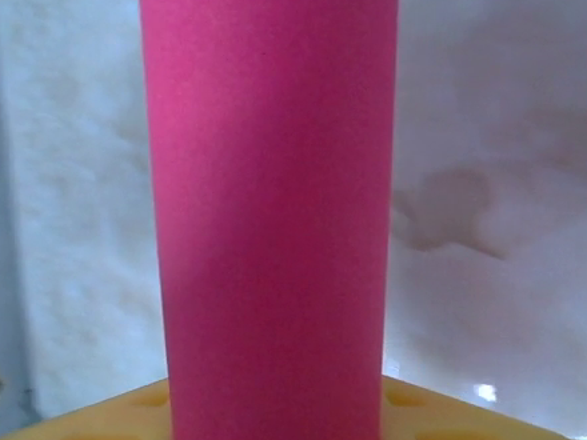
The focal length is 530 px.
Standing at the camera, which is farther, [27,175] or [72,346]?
[27,175]

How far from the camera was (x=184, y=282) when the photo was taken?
57 millimetres

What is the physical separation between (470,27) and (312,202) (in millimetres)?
121

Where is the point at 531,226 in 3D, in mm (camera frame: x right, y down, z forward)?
(65, 2, 146)

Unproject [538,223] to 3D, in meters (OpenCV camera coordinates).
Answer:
(0.066, 0.001, 0.144)

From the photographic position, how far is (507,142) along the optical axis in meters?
0.147

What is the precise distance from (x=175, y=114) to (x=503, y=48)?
119mm

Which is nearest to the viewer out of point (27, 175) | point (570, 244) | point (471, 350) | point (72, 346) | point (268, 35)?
point (268, 35)

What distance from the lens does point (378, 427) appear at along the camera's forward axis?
69mm

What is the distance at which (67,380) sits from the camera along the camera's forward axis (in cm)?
49.1

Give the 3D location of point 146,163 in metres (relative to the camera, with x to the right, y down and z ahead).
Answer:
(-0.088, -0.034, 0.308)

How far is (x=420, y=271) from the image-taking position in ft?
0.574

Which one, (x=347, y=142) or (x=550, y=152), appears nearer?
(x=347, y=142)

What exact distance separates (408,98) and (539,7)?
0.046 metres

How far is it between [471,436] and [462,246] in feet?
0.320

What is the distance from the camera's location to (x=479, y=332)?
0.162 meters

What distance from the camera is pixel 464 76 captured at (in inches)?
6.02

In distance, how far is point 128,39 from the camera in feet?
0.997

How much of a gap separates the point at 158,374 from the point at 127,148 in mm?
145

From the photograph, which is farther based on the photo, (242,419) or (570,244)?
(570,244)

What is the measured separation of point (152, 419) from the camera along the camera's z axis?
0.238ft

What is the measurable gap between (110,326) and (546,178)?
13.12 inches

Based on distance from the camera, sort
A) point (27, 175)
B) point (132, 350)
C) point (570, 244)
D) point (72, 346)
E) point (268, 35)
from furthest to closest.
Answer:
point (27, 175), point (72, 346), point (132, 350), point (570, 244), point (268, 35)
